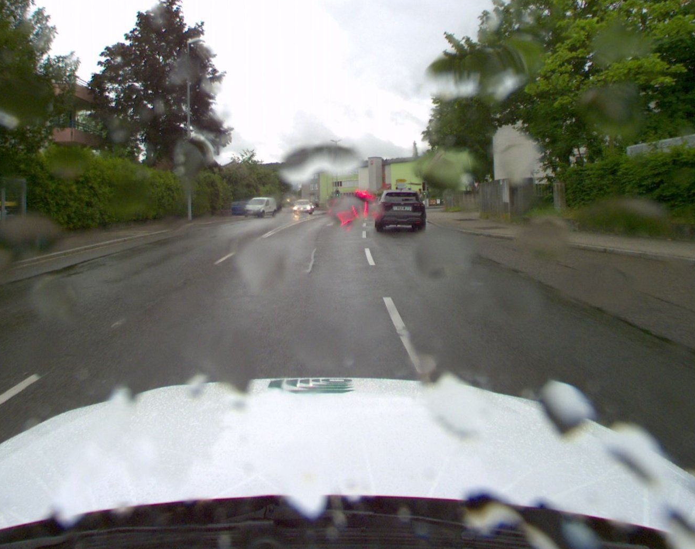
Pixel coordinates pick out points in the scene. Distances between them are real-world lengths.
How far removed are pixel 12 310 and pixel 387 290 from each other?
524cm

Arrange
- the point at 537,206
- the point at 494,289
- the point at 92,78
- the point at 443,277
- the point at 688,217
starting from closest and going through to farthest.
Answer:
1. the point at 494,289
2. the point at 443,277
3. the point at 688,217
4. the point at 537,206
5. the point at 92,78

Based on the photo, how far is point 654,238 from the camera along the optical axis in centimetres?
1309

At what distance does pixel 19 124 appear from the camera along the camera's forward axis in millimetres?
11179

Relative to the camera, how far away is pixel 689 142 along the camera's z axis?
12.9 meters

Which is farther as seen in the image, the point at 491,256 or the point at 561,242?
the point at 561,242

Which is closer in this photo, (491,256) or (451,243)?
(491,256)

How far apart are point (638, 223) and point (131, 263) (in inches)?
491

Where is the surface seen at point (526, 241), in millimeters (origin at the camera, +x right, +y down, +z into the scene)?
(4832, -989, 14647)

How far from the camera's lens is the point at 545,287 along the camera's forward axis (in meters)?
8.11

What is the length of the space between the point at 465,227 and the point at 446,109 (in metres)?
31.3

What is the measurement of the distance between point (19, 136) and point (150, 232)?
964cm

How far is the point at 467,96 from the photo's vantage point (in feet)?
74.2

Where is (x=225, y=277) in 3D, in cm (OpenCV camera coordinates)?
(-216, 3, 887)

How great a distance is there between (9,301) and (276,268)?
457 cm

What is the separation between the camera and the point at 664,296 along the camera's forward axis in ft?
24.5

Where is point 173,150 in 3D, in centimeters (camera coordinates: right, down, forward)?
(-1106, -767, 3069)

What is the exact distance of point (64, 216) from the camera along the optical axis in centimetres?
1815

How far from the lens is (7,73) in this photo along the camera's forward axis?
31.3ft

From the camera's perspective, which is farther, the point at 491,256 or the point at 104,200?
the point at 104,200

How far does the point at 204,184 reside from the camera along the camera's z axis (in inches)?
1413

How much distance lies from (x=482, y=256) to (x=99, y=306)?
828 centimetres

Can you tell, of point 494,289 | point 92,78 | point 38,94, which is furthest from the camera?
point 92,78
